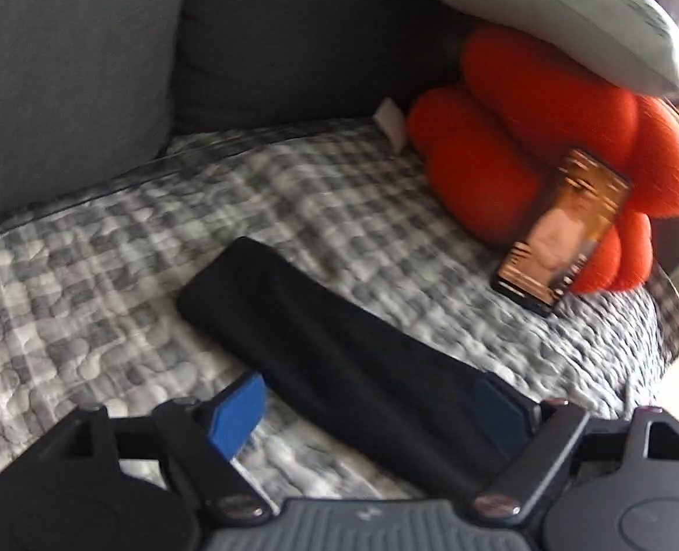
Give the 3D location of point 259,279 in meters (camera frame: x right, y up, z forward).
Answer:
(-0.058, -0.003, 0.312)

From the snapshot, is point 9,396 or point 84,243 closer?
point 9,396

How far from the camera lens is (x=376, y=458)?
0.24m

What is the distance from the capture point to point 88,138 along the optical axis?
11.20 inches

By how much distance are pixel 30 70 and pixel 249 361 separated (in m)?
0.26

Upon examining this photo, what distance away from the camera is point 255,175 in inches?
15.32

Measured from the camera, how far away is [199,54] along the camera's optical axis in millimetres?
374

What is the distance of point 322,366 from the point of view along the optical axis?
27.9cm

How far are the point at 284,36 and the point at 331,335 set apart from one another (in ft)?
1.03

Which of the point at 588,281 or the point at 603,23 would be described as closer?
the point at 603,23

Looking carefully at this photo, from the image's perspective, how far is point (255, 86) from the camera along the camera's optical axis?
426mm

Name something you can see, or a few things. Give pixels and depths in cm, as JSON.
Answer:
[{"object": "checked quilt", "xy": [81, 274], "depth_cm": 26.8}, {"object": "phone", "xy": [558, 238], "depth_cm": 38.1}, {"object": "grey sofa", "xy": [51, 10], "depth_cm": 21.1}, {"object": "orange cushion", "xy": [548, 146], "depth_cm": 38.1}, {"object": "black garment", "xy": [350, 360], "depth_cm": 29.3}]

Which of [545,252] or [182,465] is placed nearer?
[182,465]

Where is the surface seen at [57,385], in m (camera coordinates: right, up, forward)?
(-0.165, -0.063, 0.210)

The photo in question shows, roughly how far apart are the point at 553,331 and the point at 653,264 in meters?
0.38

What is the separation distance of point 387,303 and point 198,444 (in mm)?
272

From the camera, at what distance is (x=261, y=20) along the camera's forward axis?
15.04 inches

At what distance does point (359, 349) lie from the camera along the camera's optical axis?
0.30 m
